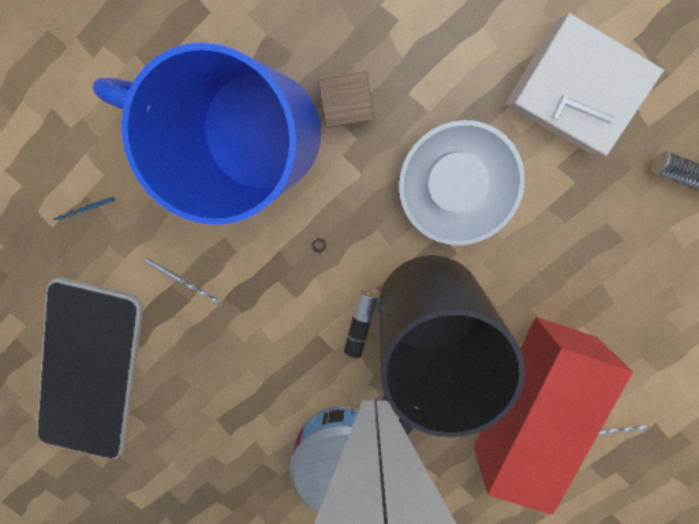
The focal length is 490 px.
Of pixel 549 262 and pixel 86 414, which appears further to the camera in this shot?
pixel 86 414

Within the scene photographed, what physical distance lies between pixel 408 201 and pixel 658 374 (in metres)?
0.238

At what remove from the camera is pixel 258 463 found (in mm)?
414

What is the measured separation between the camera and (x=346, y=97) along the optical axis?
0.300 m

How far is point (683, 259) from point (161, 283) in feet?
1.256

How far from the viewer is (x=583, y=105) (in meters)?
0.294

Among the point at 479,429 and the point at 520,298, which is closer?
the point at 479,429

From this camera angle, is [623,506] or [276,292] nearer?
[276,292]

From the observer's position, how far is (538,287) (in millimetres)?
359

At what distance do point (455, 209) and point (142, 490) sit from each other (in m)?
0.360

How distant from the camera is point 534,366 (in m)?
0.342

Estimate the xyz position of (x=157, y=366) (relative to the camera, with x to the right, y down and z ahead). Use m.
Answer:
(-0.154, 0.084, 0.392)

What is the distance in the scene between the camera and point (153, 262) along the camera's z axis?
0.365m

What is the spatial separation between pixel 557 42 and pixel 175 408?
384mm

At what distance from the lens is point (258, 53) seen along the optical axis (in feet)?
1.061

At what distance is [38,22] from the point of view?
325 mm

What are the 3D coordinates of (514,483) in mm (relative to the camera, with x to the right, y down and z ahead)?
(116, 157, 344)

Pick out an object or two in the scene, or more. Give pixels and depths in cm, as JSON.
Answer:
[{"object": "cap", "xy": [458, 180], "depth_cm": 31.9}, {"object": "nut", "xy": [317, 250], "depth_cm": 35.5}, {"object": "hex key", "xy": [580, 108], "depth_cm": 29.5}, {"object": "battery", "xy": [361, 324], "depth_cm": 35.8}, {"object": "block", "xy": [346, 100], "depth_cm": 30.0}, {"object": "bowl", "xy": [497, 194], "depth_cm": 33.4}]
